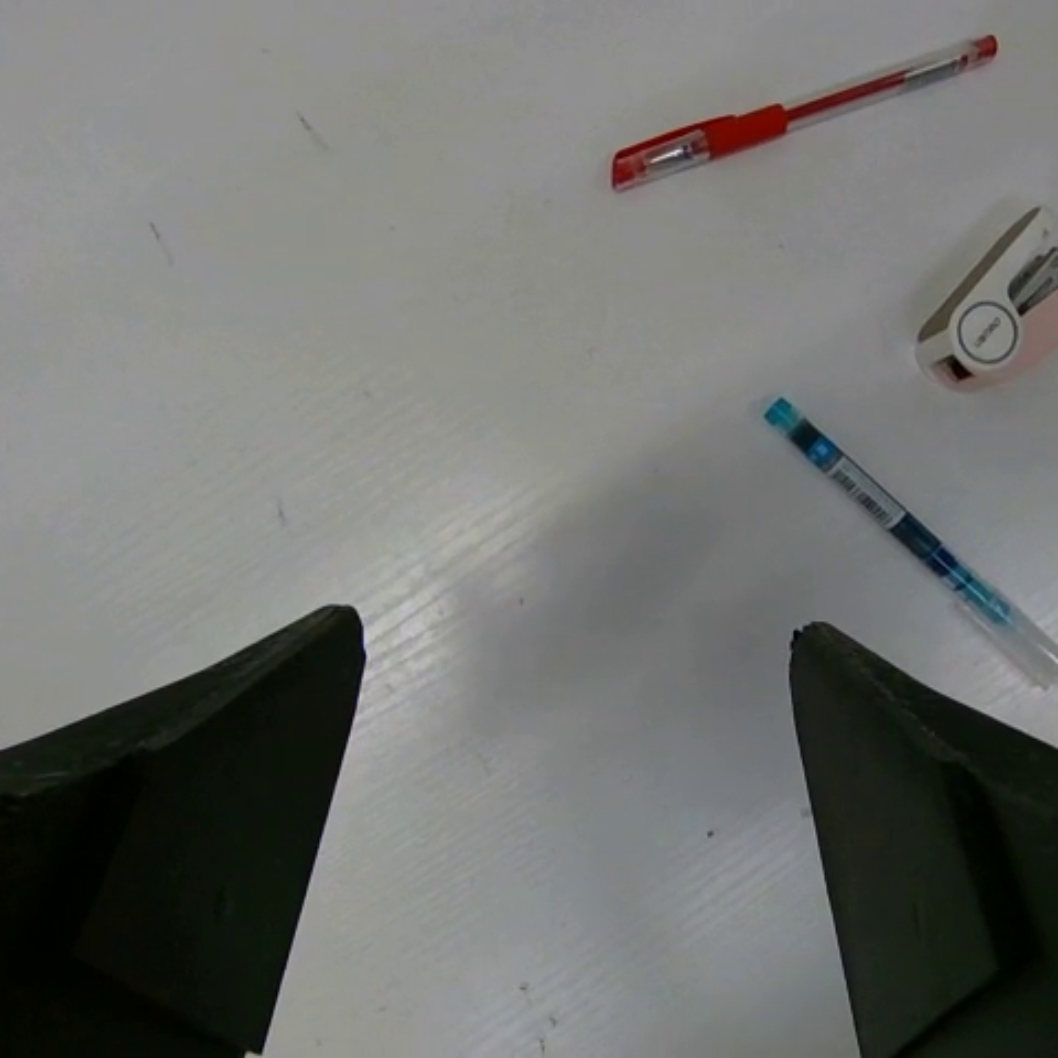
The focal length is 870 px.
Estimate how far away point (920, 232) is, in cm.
31.2
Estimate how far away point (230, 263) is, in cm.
29.6
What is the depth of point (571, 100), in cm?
30.5
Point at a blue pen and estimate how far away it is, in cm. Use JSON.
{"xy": [999, 618], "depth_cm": 30.7}
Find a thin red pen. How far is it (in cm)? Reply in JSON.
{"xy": [717, 137], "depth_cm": 30.1}
